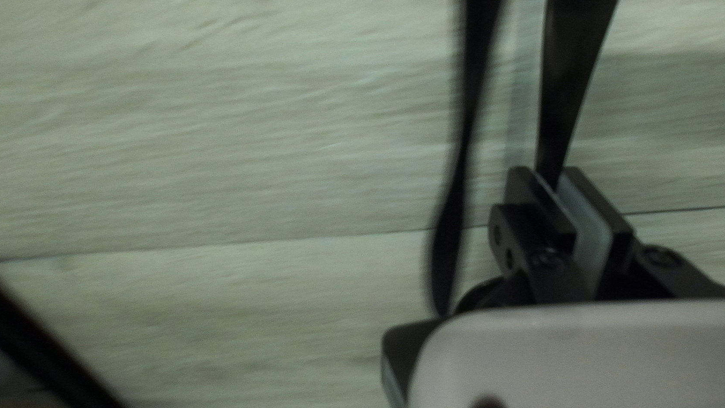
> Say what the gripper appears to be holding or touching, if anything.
The gripper's jaws appear to be holding a dark, flat, blade-like object that extends toward the top of the picture.
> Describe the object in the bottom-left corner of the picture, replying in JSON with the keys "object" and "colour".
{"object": "blurry diagonal bar or edge", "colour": "black"}
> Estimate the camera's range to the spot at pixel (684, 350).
77 millimeters.
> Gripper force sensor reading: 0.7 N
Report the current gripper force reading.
The gripper force reading is 0.7 N.
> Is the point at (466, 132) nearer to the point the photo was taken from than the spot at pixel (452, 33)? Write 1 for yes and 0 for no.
0
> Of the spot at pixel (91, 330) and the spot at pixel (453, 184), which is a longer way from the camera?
The spot at pixel (91, 330).
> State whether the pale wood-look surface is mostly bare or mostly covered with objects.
The pale wood-look surface is mostly bare.
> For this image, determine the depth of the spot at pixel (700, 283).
111 millimeters.
